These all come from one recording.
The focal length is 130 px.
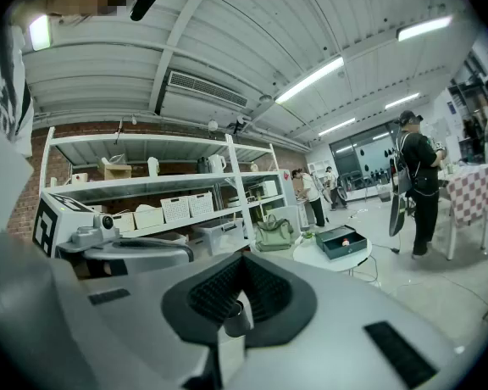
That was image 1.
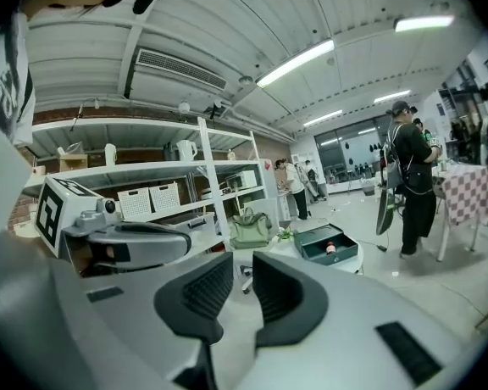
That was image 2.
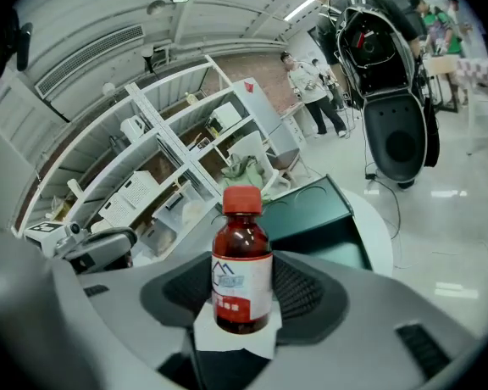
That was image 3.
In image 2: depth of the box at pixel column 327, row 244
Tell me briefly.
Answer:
0.55m from the camera.
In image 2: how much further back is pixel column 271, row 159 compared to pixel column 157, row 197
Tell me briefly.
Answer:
About 2.73m.
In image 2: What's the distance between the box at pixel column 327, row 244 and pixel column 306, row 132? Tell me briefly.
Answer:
approx 5.13m
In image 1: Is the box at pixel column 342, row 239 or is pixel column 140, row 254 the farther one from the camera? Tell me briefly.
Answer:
the box at pixel column 342, row 239
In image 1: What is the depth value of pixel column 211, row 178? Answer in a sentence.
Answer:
That's 1.37m.
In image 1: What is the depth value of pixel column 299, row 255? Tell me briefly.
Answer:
About 0.76m.
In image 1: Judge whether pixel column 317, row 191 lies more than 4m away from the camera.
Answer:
No
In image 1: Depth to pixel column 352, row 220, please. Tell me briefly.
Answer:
2.44m, roughly.
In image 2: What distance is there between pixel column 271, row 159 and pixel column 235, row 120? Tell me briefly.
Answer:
Roughly 1.71m.
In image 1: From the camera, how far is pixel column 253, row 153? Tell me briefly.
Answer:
About 2.13m from the camera.
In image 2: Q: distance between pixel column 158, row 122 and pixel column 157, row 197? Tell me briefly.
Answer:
Straight line: 0.70m.
